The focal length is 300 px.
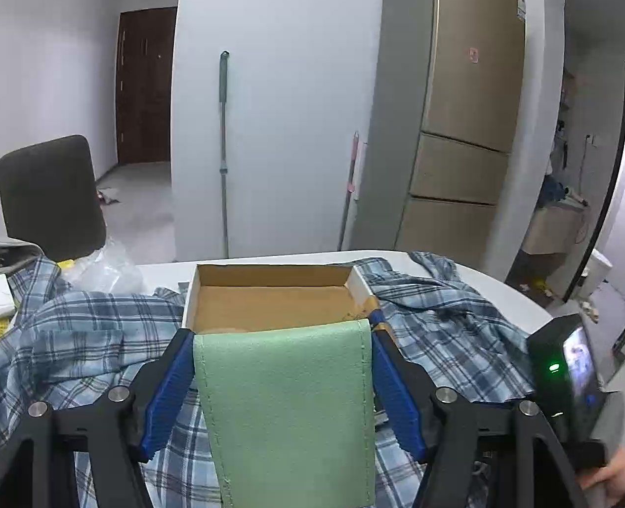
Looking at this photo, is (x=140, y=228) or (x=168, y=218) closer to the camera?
(x=140, y=228)

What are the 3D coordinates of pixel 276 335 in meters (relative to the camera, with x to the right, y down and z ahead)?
(-0.013, 0.031, 0.112)

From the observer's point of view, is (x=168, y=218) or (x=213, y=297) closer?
(x=213, y=297)

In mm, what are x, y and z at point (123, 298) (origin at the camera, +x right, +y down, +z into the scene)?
(-229, 55, 317)

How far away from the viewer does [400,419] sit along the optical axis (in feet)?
0.257

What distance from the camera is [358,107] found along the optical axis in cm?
135.4

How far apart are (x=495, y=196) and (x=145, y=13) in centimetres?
417.7

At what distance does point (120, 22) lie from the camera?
2.409 meters

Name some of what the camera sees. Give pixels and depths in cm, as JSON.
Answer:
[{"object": "white table", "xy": [505, 291], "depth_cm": 56.3}, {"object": "green leather pouch", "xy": [287, 415], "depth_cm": 10.4}, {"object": "fridge", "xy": [455, 118], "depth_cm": 97.3}, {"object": "dark chair", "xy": [50, 192], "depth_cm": 68.0}, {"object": "open cardboard box", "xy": [272, 301], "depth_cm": 42.8}]

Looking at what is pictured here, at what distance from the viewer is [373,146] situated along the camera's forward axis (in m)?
1.397

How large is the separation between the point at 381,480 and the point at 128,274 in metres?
0.416

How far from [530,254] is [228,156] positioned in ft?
6.312

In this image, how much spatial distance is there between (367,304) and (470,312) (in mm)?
175

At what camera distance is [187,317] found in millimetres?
328

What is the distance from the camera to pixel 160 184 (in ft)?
9.655

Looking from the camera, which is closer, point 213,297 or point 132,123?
point 213,297

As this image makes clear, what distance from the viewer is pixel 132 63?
9.079 ft

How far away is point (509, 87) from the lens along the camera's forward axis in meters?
0.942
